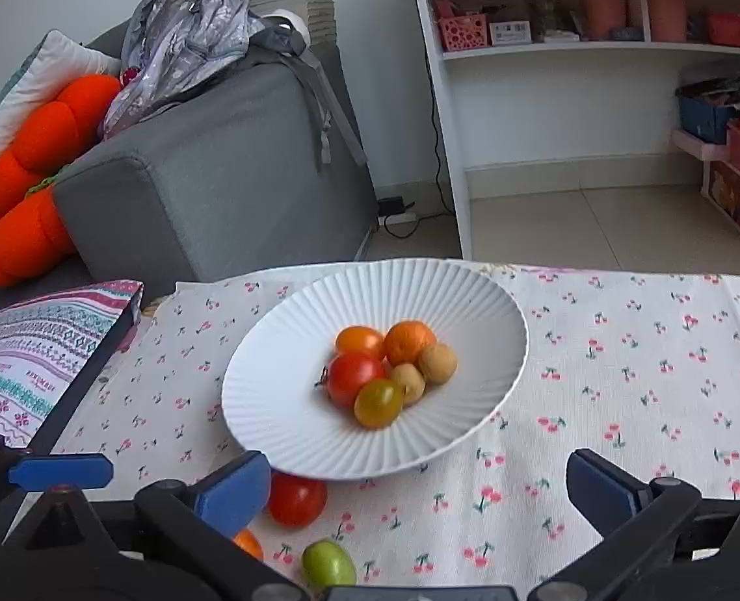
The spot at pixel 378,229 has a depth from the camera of 50.5in.
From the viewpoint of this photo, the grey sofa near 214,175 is 22.6in away.
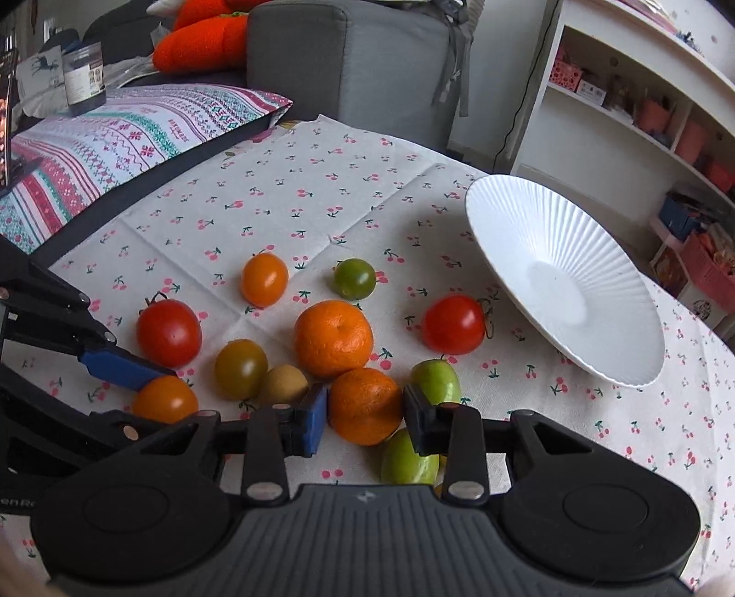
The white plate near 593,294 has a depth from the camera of 10.0in.
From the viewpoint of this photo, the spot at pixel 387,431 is 5.8in away.
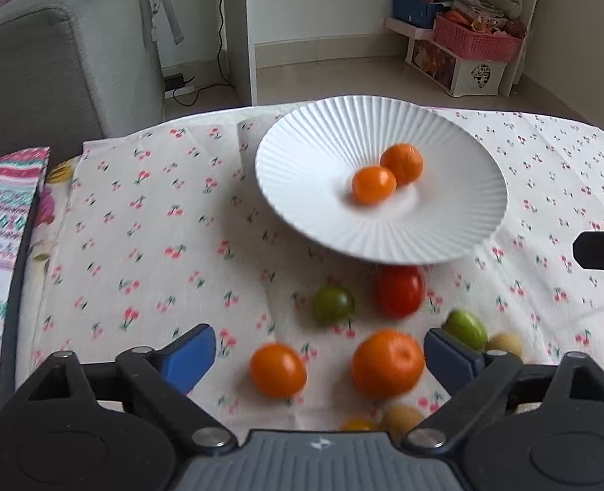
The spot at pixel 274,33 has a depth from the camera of 45.3in.
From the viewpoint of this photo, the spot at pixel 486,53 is 38.7in away.
